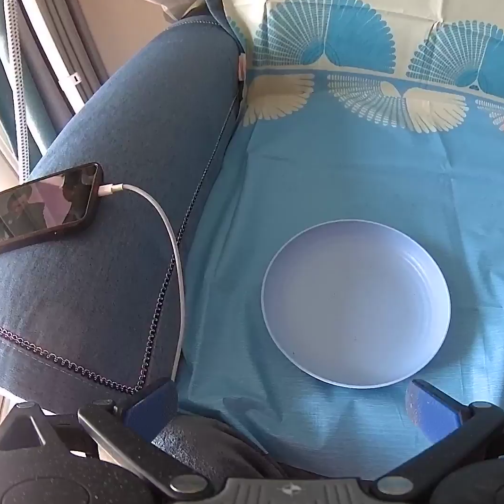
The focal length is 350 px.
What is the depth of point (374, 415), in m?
0.317
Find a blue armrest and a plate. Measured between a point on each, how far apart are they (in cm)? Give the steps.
Blue armrest: pixel (115, 175), depth ≈ 29.4 cm
Plate: pixel (356, 306), depth ≈ 37.2 cm
Gap in the image plane ≈ 27.2 cm
Depth gap = 37.2 - 29.4 = 7.8 cm
Distance = √(gap in the image plane² + depth gap²) = √(27.2² + 7.8²) = 28.3 cm
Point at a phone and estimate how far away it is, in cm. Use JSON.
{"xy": [33, 211], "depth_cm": 24.7}
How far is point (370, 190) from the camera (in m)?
0.462
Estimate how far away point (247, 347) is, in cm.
35.0
